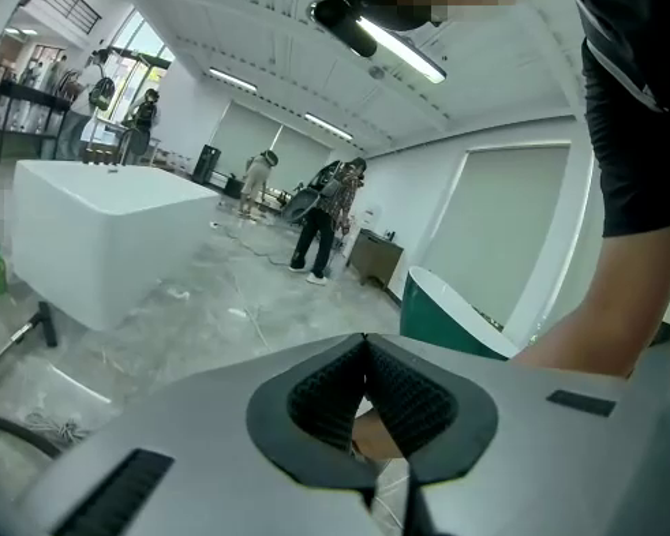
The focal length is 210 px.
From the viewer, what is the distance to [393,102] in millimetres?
2642

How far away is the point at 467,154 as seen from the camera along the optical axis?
237.8 cm

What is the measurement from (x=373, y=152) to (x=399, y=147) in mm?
947

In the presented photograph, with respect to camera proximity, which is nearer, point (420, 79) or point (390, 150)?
point (420, 79)

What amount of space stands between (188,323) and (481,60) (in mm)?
3236

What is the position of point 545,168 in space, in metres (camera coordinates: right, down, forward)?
(2.222, -0.989, 1.362)

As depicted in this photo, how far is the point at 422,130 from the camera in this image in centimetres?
305.0

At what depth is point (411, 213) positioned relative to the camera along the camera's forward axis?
3177 mm

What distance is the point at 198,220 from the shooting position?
1.550 meters

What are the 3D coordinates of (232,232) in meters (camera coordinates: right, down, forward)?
(-1.441, -0.462, 2.767)

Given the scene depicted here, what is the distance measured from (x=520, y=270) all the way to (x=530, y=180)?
3.398ft

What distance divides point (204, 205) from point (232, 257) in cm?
67.8

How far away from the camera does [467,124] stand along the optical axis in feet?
6.930

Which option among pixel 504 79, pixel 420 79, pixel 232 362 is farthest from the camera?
pixel 420 79

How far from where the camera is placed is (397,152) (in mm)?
4031

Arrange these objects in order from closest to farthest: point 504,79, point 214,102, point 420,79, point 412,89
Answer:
point 504,79, point 420,79, point 412,89, point 214,102

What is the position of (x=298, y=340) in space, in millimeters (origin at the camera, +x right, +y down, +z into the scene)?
(-253, 493, 1406)

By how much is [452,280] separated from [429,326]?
3.659 feet

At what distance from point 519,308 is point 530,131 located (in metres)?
2.069

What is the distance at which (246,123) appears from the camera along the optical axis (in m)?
3.969

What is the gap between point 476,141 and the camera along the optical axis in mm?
2163

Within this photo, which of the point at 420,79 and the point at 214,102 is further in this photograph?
the point at 214,102

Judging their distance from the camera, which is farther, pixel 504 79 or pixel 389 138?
pixel 389 138
